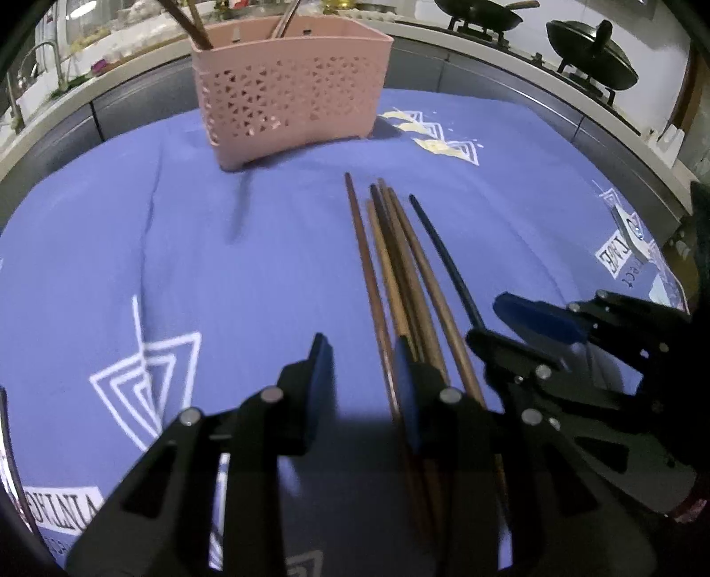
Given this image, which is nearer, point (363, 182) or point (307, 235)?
point (307, 235)

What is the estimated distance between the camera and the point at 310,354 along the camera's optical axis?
105mm

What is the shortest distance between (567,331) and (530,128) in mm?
453

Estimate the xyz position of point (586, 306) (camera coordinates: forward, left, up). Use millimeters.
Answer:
(115, -128, -14)

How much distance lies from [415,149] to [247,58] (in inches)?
6.89

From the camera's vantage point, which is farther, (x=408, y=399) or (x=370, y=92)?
(x=370, y=92)

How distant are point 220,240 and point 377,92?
0.189 metres

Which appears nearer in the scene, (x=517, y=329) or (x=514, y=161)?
(x=517, y=329)

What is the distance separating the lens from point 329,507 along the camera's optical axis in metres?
0.090

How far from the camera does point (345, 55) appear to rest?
0.527 feet

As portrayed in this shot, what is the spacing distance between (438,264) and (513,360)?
7.8 centimetres

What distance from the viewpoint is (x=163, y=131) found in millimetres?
240

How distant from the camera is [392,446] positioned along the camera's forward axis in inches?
4.28

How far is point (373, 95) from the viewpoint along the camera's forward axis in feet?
0.690

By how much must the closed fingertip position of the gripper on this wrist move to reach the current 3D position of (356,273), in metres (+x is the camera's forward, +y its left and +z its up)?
(0.025, 0.002, 0.039)

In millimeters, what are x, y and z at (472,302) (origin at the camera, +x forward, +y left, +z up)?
(153, -67, -13)

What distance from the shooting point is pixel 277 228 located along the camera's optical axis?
0.543 feet

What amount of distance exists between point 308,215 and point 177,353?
116mm

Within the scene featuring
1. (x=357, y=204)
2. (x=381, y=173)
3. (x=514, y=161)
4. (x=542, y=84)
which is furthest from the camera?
(x=542, y=84)

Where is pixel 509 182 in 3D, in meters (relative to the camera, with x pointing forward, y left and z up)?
(0.238, -0.153, 0.101)

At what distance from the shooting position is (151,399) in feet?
0.321

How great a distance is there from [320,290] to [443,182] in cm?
14.7

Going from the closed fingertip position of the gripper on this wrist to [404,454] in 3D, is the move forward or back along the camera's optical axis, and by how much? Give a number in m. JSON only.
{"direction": "back", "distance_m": 0.025}

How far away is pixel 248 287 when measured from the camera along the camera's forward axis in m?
0.141

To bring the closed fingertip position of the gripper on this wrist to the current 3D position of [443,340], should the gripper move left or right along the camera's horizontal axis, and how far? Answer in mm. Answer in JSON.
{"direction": "right", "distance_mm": 45}

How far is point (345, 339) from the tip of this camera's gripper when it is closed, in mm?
10

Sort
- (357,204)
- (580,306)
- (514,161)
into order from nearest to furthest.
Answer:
(580,306), (357,204), (514,161)
